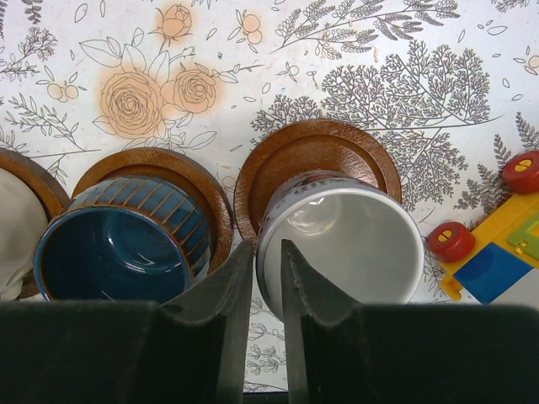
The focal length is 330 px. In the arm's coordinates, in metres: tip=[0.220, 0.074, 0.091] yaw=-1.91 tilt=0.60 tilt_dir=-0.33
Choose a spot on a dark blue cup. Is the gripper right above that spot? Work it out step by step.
Dark blue cup: pixel (131, 239)
Going straight down, the gripper lands at: (266, 248)
Error right in the image ≈ -0.092 m
Error up in the image ≈ -0.022 m, ignoring height (the point only appears above the landing spot because of the viewpoint)
Image right, in the arm's axes = (cos(yaw), sin(yaw)) = (cos(-1.91), sin(-1.91)) = (-0.333, -0.943)
Image up, in the arm's axes = (-sin(yaw), cos(yaw)) = (0.943, -0.333)
Move = error right × image right + error up × image up = -0.092 × (-0.333, -0.943) + (-0.022) × (0.943, -0.333) = (0.010, 0.094) m
Goal = tip + move = (0.220, 0.074) + (0.010, 0.094) = (0.230, 0.168) m
Length of the move = √(0.010² + 0.094²) = 0.095 m
Lined up (within 0.02 m)? 0.095 ≥ 0.02, so no
